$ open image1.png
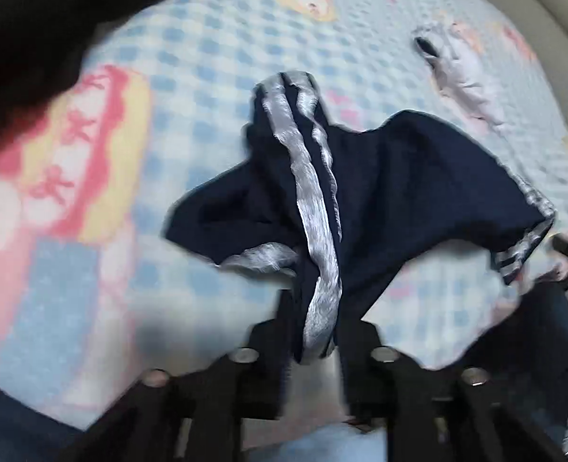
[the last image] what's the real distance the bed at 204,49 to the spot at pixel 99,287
~6.8 in
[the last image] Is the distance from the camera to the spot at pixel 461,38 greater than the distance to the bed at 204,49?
yes
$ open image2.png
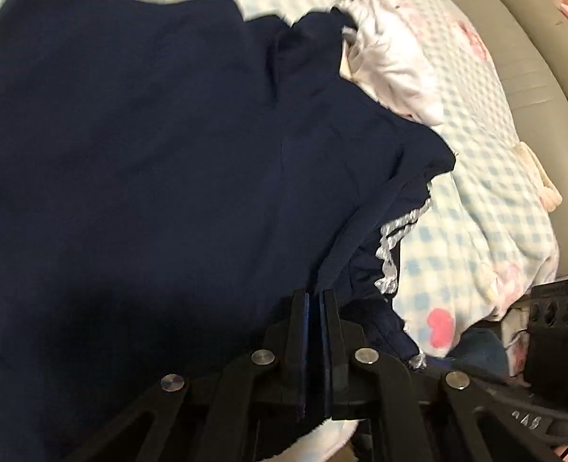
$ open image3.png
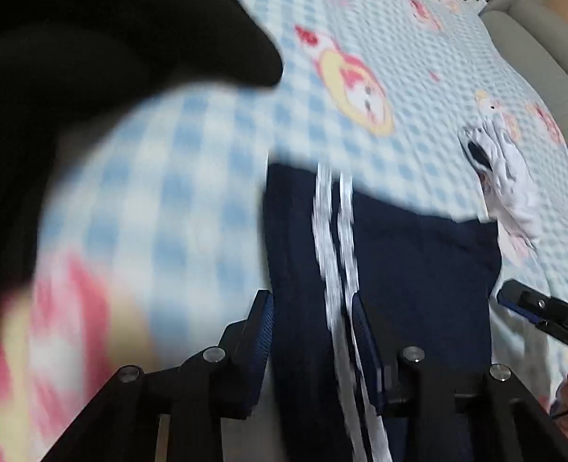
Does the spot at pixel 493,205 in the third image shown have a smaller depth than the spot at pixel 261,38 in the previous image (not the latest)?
no
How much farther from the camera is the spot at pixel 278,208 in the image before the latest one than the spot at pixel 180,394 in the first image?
3.8 in
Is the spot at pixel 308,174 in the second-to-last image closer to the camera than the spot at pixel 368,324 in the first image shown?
no
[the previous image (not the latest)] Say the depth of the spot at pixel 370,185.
~8.2 in
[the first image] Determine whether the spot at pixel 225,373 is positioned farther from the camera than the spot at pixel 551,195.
no
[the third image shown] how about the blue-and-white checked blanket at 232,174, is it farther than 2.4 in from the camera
yes
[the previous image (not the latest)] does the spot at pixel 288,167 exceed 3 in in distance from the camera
yes
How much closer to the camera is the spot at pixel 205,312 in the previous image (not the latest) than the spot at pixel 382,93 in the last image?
5.8 in
